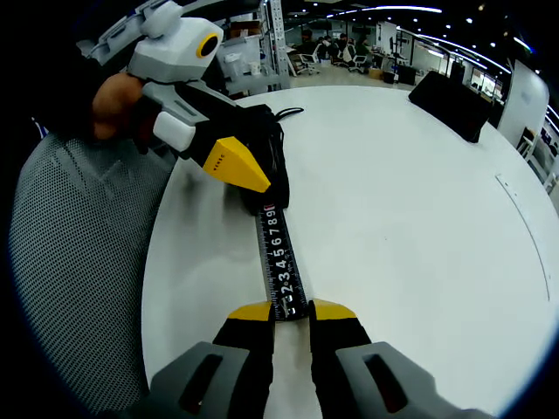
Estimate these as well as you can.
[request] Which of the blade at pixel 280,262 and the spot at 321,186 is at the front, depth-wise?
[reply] The blade at pixel 280,262 is nearer.
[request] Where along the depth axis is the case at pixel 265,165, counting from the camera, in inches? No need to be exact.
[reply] 6 inches.
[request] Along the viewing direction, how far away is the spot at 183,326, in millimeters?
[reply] It's about 117 millimeters away.
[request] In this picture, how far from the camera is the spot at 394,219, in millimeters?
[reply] The spot at 394,219 sits about 158 millimeters away.
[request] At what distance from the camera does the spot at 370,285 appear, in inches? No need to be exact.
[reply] 5 inches or so.
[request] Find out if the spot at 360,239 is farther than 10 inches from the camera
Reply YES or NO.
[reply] NO
